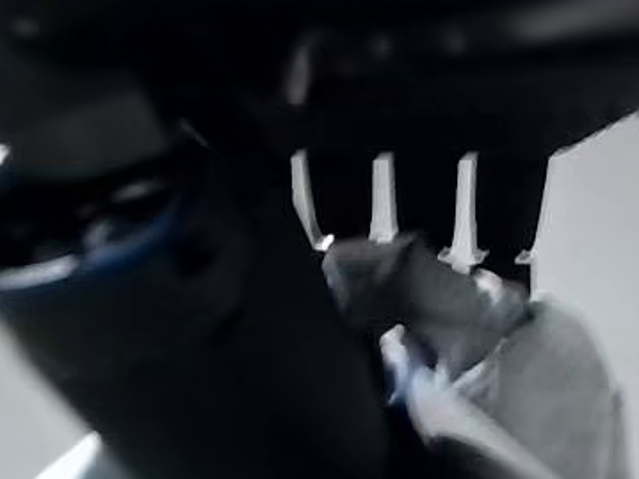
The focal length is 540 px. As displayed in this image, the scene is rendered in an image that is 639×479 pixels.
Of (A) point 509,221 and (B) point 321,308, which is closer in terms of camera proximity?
(B) point 321,308

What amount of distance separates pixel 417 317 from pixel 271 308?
5.4 cm

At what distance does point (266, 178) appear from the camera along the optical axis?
2.52 inches

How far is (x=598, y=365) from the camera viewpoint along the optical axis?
0.106 m

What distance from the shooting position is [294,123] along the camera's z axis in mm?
64

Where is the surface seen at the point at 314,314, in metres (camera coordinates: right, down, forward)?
(-0.001, 0.010, 0.068)

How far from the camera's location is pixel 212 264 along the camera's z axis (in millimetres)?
59

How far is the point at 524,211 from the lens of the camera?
0.130 meters

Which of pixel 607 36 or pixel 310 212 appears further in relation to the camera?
pixel 310 212

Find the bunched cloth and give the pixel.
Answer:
(522, 462)

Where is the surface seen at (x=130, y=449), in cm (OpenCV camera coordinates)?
(-2.3, 2.6, 6.6)

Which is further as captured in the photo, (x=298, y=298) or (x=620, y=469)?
(x=620, y=469)

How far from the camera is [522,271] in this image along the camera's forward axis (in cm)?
13.8

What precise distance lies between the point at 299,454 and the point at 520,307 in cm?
6.4

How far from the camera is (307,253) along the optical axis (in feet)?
0.223

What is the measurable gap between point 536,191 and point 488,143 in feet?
0.209

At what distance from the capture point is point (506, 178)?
12.6 cm
